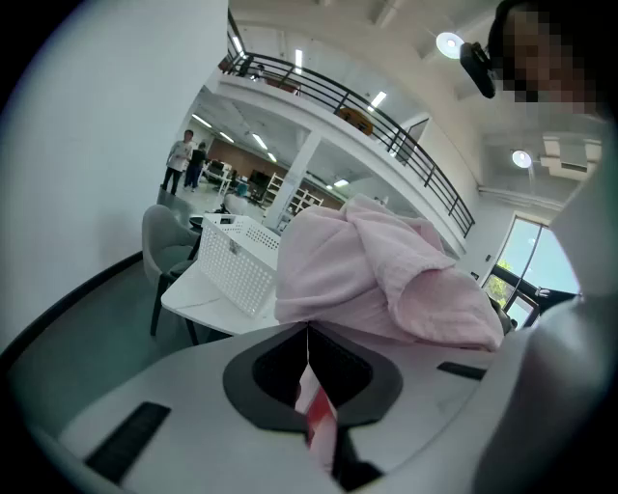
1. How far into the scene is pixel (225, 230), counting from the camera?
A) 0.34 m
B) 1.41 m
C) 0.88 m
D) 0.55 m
D
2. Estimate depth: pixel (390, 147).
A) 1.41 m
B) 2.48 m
B
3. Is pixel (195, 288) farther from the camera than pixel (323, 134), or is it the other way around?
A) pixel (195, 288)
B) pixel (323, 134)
B
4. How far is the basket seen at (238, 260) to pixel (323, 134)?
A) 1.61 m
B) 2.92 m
B
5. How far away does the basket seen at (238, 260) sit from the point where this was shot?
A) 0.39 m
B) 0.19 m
A
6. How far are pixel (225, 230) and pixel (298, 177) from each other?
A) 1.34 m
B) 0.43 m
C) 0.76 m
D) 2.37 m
D
